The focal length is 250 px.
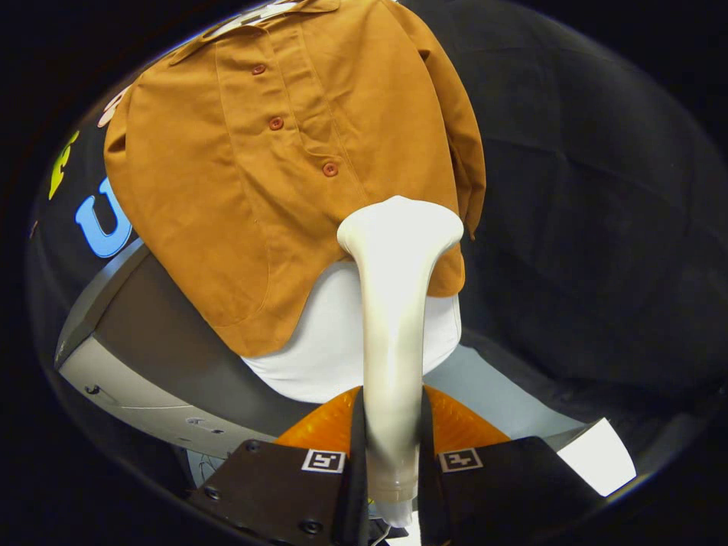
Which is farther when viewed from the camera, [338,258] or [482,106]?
[482,106]

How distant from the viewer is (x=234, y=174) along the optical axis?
0.22 metres

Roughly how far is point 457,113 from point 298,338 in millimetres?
415

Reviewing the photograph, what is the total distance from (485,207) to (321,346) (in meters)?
0.67

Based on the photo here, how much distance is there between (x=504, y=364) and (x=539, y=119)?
103.2 cm

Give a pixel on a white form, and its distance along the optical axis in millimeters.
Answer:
(327, 342), 350 millimeters

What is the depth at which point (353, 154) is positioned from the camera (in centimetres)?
24.5

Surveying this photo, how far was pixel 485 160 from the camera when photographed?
1.982ft

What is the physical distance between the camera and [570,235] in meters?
0.46

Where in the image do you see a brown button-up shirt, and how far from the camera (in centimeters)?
[243, 174], 22.5 centimeters

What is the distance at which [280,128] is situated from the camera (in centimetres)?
21.0

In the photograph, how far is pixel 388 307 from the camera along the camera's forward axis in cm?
12.8

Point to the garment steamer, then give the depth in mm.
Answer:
(392, 320), 125 mm

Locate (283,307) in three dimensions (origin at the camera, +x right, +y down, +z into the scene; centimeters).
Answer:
(-10.2, 4.9, 30.0)

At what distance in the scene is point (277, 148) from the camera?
221mm

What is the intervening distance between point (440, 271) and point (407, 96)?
269 millimetres

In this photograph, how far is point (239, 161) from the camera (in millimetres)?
217

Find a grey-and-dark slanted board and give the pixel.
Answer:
(151, 335)

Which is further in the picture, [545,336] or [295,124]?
[545,336]

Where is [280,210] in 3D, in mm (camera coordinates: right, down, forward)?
(-91, -77, 253)

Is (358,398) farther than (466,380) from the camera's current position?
No
